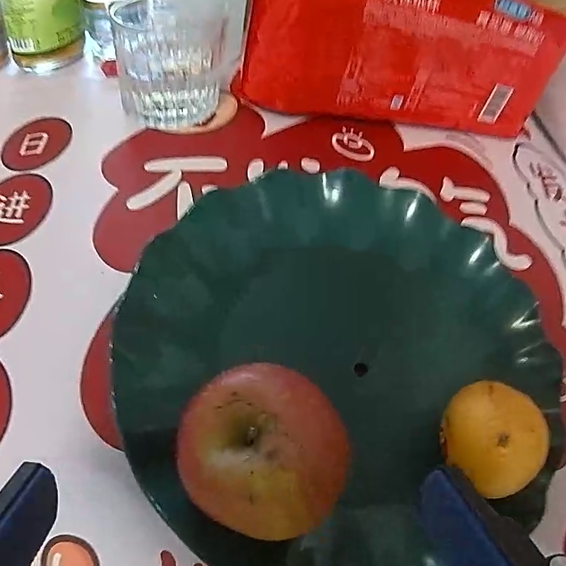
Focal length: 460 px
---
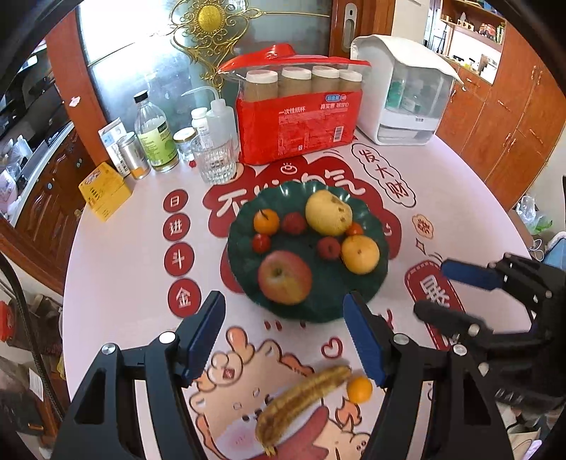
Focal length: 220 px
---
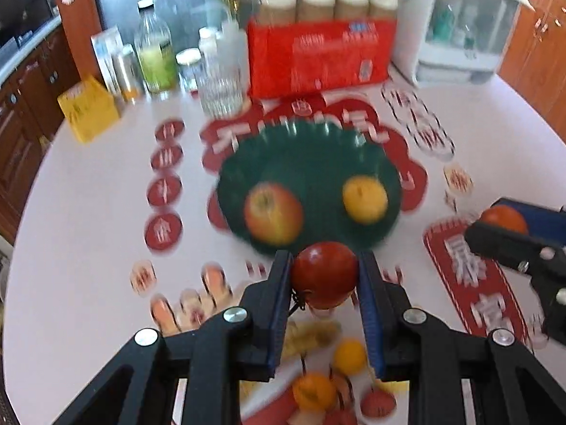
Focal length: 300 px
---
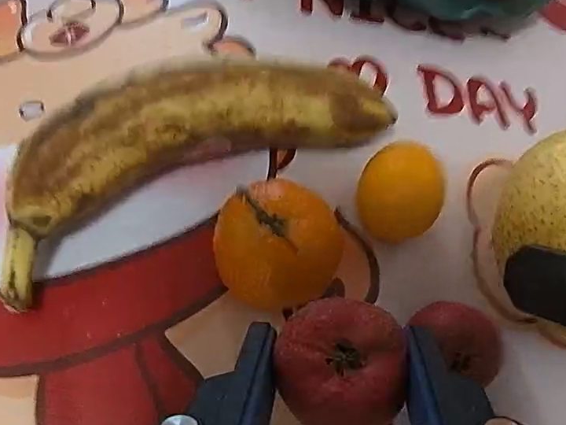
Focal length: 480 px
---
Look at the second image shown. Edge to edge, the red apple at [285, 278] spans 66 mm.
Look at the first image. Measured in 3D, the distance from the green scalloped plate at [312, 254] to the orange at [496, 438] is 140 mm.
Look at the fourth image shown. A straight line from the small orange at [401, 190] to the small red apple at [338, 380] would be 77 mm long.
